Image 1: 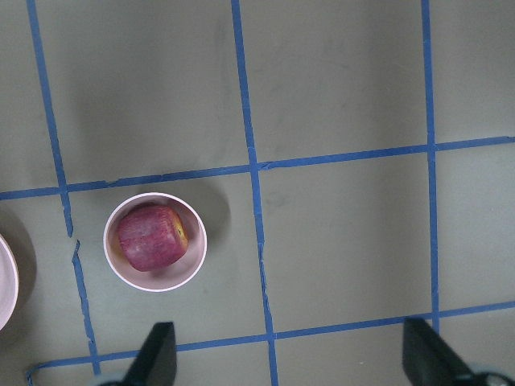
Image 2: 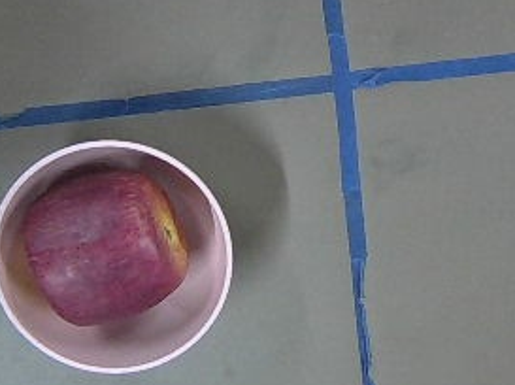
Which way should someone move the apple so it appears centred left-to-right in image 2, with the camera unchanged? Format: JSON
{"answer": "right"}
